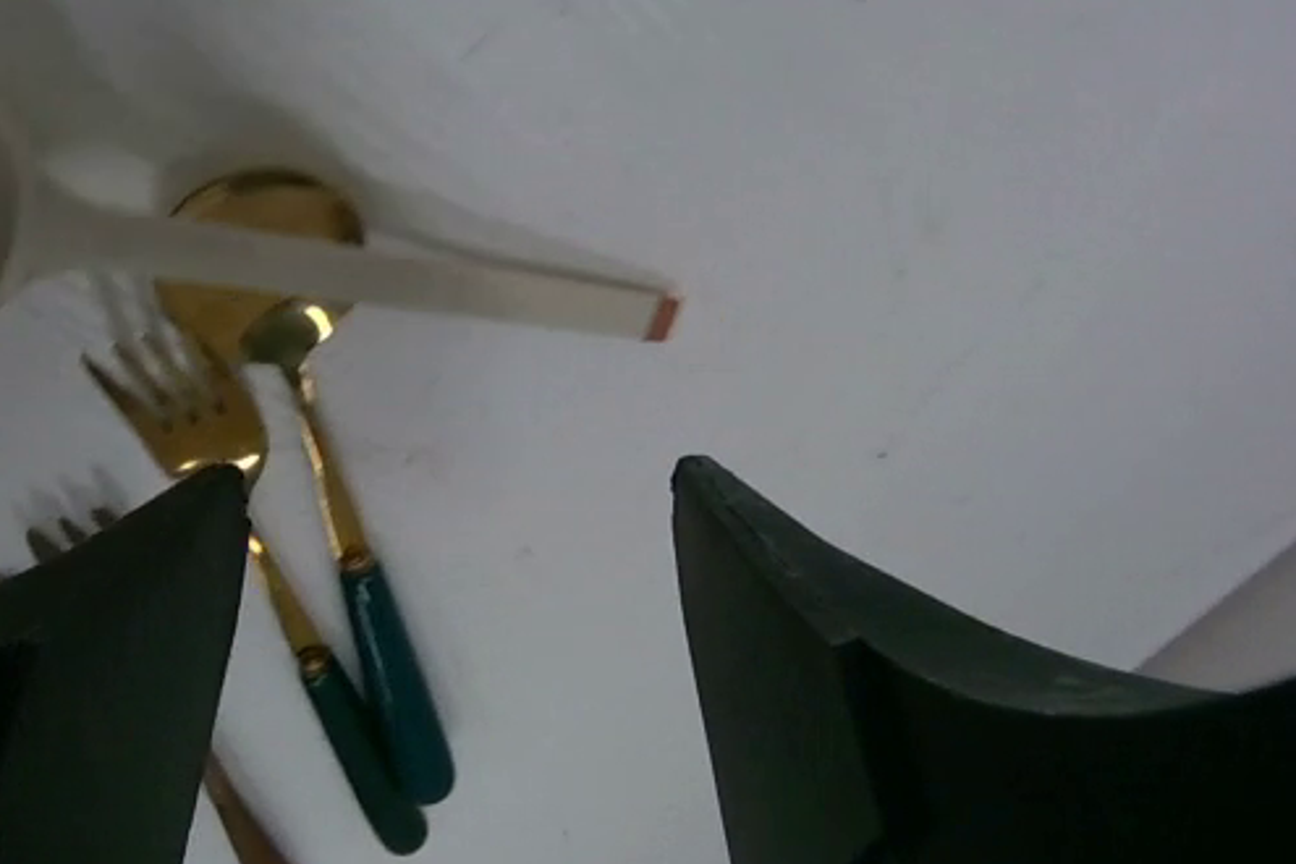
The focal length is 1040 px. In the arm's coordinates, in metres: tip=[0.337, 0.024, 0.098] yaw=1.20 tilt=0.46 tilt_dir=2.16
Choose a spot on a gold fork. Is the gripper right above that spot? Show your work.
Gold fork: at (189, 409)
Going straight down, the gripper lands at: (372, 286)
Offset right in the picture ≈ -0.040 m
Offset up in the picture ≈ -0.022 m
Picture right, in the arm's axes = (cos(yaw), sin(yaw)) = (cos(1.20), sin(1.20)) = (0.362, 0.932)
Picture up, in the arm's axes = (-sin(yaw), cos(yaw)) = (-0.932, 0.362)
Move = offset right · picture right + offset up · picture up = -0.040 · (0.362, 0.932) + (-0.022) · (-0.932, 0.362) = (0.006, -0.045) m
Target = tip + move = (0.337, 0.024) + (0.006, -0.045) = (0.343, -0.021) m
Length of the move = √(0.006² + (-0.045)²) = 0.045 m
Lined up (within 0.02 m)? 0.045 ≥ 0.02, so no
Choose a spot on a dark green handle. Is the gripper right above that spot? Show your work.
Dark green handle: at (412, 729)
Going straight down, the gripper lands at: (372, 286)
Offset right in the picture ≈ 0.000 m
Offset up in the picture ≈ -0.122 m
Picture right, in the arm's axes = (cos(yaw), sin(yaw)) = (cos(1.20), sin(1.20)) = (0.362, 0.932)
Picture up, in the arm's axes = (-sin(yaw), cos(yaw)) = (-0.932, 0.362)
Move = offset right · picture right + offset up · picture up = 0.000 · (0.362, 0.932) + (-0.122) · (-0.932, 0.362) = (0.114, -0.044) m
Target = tip + move = (0.337, 0.024) + (0.114, -0.044) = (0.451, -0.020) m
Length of the move = √(0.114² + (-0.044)²) = 0.122 m
Lined up (within 0.02 m)? 0.122 ≥ 0.02, so no
